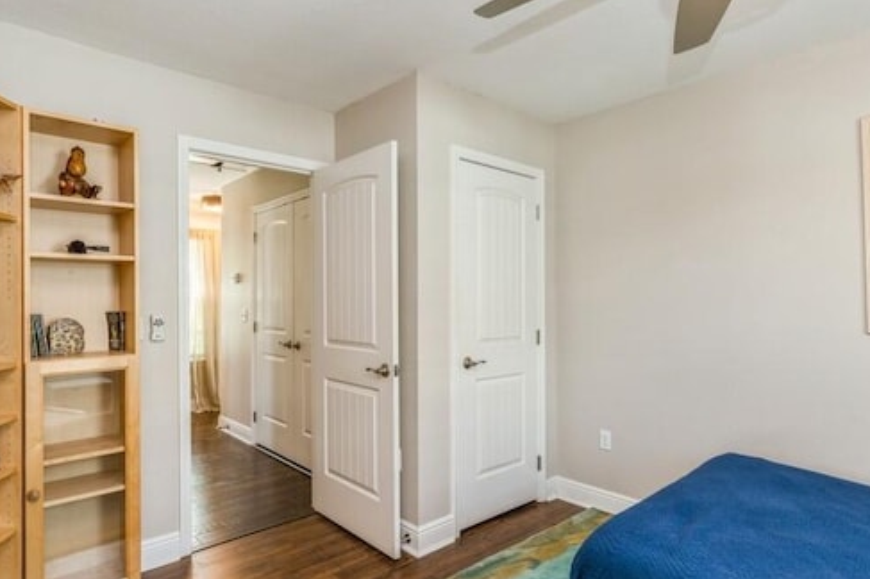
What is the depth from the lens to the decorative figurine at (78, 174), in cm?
223.0
